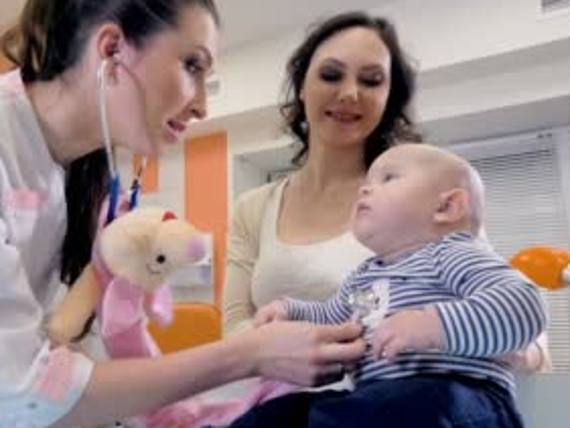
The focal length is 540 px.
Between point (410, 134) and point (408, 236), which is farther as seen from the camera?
point (410, 134)

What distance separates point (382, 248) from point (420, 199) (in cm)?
10

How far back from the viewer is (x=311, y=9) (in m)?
2.85

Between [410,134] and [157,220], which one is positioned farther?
[410,134]

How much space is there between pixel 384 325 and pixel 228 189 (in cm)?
266

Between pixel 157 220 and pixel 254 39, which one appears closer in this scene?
pixel 157 220

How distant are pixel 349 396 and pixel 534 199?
8.43ft

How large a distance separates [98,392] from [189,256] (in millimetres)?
247

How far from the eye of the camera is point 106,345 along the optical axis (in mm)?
838

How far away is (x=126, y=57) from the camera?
0.85 m

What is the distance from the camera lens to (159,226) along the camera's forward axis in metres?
0.81

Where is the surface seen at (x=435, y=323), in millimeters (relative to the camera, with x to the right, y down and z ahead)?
(179, 136, 686)

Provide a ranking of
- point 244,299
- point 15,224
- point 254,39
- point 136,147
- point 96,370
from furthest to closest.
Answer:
1. point 254,39
2. point 244,299
3. point 136,147
4. point 15,224
5. point 96,370

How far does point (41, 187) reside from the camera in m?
0.83

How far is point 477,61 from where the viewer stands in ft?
8.66

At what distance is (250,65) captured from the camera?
312 cm

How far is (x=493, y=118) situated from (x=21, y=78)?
249 centimetres

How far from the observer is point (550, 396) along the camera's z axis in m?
1.03

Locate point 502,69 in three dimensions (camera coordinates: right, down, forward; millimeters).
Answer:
(1001, -673, 2752)

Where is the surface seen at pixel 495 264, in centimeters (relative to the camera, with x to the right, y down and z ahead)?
(28, 7, 78)

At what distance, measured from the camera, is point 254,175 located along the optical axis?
3513mm

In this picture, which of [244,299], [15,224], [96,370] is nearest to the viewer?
[96,370]

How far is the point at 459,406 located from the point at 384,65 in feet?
3.22
